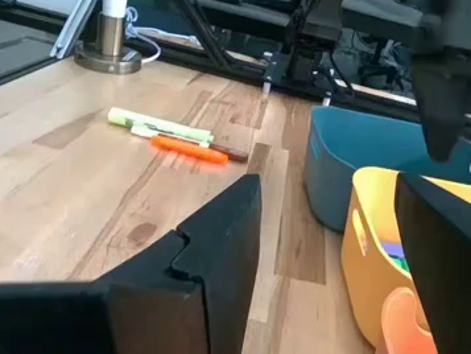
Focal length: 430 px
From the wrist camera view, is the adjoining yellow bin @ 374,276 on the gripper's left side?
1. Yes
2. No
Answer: 2
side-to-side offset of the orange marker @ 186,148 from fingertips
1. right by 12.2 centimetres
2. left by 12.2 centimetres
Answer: 2
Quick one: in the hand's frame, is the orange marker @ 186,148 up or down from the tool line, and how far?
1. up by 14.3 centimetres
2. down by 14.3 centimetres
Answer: 2
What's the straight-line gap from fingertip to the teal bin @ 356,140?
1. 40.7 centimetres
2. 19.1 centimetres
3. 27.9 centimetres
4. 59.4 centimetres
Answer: 1
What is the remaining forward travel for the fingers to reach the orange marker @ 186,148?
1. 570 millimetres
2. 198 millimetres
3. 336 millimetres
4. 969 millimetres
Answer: 3
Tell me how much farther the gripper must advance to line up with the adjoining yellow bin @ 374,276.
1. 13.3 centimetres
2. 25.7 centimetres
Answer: 1
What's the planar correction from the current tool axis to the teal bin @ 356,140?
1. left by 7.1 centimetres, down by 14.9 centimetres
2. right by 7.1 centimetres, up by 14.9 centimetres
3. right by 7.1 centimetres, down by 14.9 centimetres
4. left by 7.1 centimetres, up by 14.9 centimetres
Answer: 3
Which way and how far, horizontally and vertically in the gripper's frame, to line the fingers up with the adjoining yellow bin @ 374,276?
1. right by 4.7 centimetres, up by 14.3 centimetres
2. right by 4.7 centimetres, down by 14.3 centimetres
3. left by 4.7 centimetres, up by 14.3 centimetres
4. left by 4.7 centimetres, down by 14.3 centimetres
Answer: 2
